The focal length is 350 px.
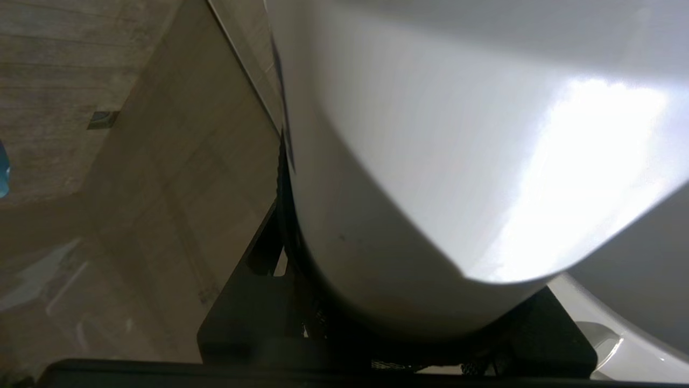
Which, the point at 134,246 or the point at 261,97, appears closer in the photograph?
the point at 261,97

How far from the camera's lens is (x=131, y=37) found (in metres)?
0.77

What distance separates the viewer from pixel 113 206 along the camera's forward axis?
4.027 ft

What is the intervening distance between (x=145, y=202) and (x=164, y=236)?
135 millimetres

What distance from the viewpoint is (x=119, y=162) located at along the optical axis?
1150 millimetres

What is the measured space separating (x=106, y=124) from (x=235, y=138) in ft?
2.02

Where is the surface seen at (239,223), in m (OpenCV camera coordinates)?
(-0.265, 0.079, 0.866)

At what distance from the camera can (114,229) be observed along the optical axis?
48.33 inches

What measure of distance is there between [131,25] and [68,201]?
88.9 centimetres

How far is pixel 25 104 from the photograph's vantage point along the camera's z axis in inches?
32.39

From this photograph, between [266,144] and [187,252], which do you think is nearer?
[266,144]

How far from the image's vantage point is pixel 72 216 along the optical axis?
1.27m

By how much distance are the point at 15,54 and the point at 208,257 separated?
0.61m

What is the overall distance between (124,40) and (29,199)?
0.84 meters

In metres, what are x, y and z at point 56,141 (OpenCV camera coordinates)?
(-0.884, -0.151, 1.040)

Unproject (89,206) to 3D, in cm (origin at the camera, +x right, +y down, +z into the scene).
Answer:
(-99.2, 5.7, 132.1)

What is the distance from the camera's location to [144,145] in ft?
3.39

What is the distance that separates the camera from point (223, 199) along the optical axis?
87.9cm

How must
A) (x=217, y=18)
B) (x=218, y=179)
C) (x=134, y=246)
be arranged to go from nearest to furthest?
1. (x=217, y=18)
2. (x=218, y=179)
3. (x=134, y=246)

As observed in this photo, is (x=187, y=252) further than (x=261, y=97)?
Yes

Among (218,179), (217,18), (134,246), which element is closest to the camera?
(217,18)

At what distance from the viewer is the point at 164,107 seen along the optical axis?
0.91m

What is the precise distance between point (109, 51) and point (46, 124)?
346 mm
